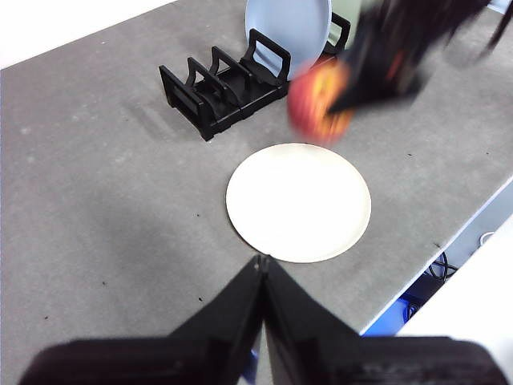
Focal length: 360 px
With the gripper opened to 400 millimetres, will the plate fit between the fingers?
Yes.
